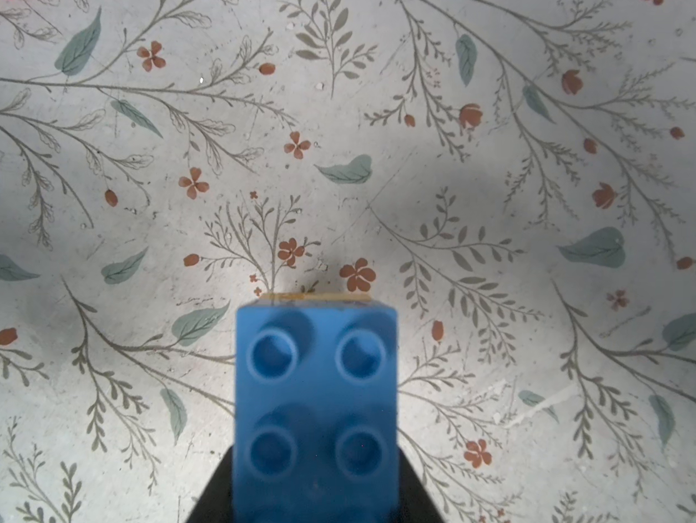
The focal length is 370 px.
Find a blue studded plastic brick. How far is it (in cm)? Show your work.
Position in the image: (314, 459)
Edge pixels: (234, 446), (396, 446)
Span in the image = 396 - 234 = 162 px
Physical span ≈ 2.9 cm
Depth = focal length × physical span / span in the image = 370 × 2.9 / 162 = 6.6 cm
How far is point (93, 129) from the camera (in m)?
0.184
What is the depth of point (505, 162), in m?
0.186
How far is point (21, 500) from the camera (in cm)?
18.2
